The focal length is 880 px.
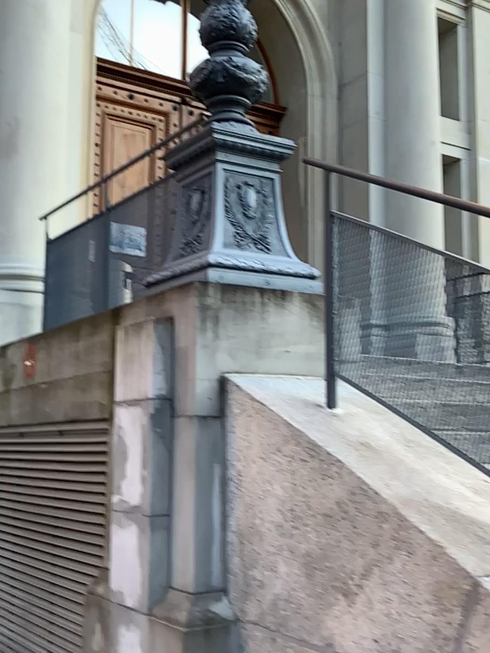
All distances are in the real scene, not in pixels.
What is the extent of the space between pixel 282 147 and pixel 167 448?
1.53 m

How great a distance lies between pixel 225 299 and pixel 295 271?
0.34m

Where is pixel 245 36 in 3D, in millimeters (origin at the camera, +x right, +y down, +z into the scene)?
(4, -1413, 4220)

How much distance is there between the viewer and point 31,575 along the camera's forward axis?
4.89 meters

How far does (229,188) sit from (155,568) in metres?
1.69

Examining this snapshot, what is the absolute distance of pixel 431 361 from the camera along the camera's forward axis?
3006mm

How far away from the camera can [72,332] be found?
4.43m

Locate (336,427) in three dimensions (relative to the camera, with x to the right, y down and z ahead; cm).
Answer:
(33, 37, 318)

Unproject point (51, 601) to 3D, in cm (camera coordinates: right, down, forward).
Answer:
(-101, 144, 464)

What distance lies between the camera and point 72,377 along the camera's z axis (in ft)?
14.5

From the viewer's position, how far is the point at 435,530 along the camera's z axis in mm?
2582

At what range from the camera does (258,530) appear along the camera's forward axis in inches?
129

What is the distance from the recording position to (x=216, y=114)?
4051 millimetres

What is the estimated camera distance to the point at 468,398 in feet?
9.33

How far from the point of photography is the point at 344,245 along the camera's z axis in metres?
3.43
